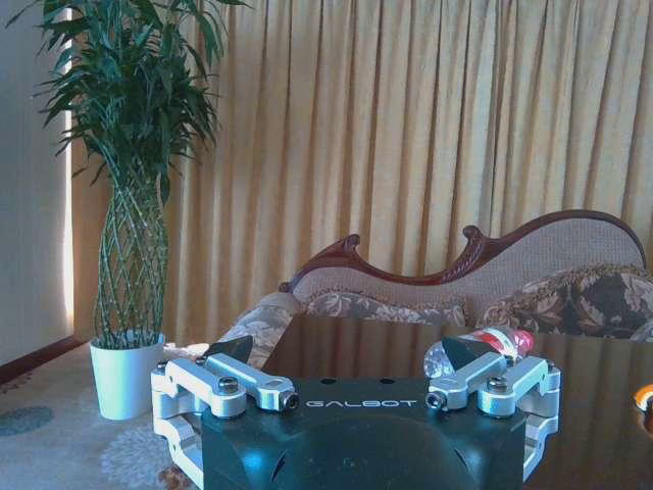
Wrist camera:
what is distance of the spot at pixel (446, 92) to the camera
Approximately 230.2 cm.
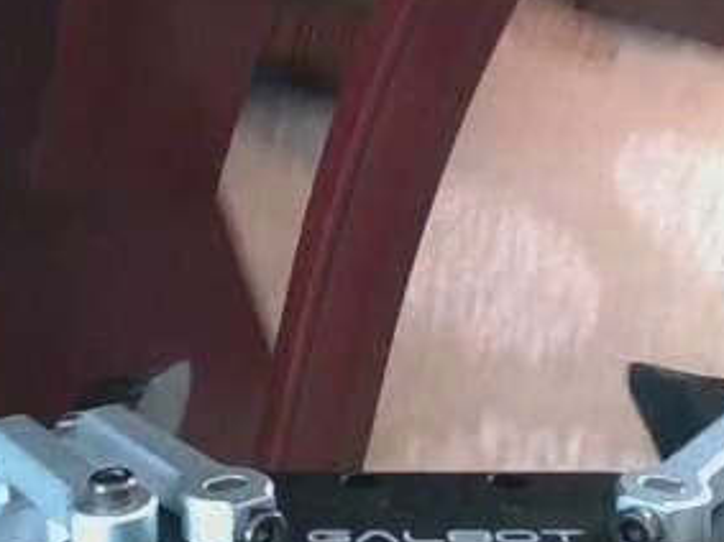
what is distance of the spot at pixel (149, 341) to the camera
Approximately 81.7 cm.
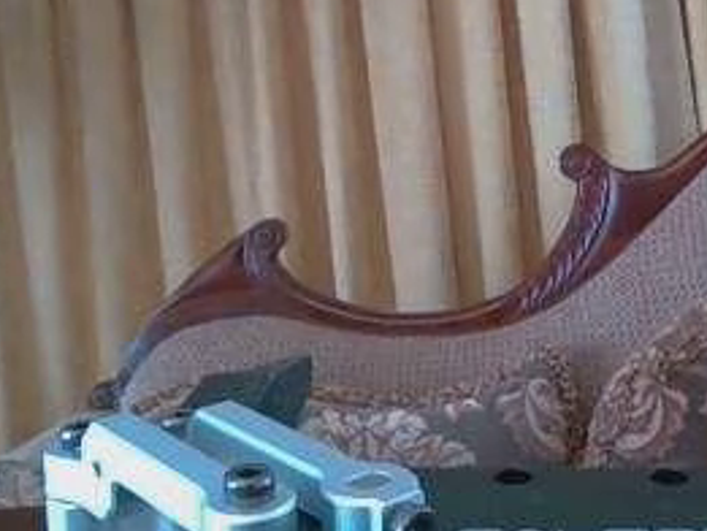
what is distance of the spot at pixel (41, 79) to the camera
Approximately 252.0 cm.
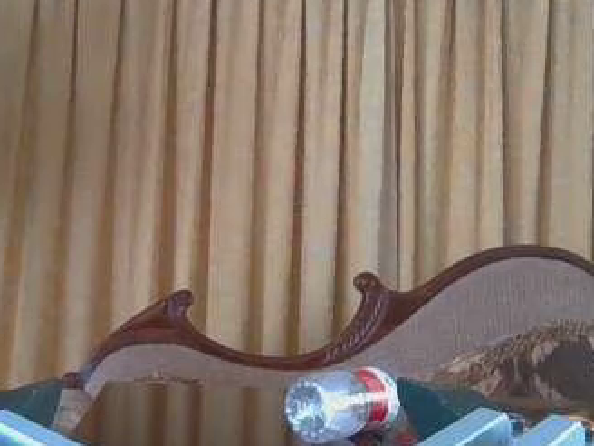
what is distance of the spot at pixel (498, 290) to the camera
Approximately 220.6 cm.
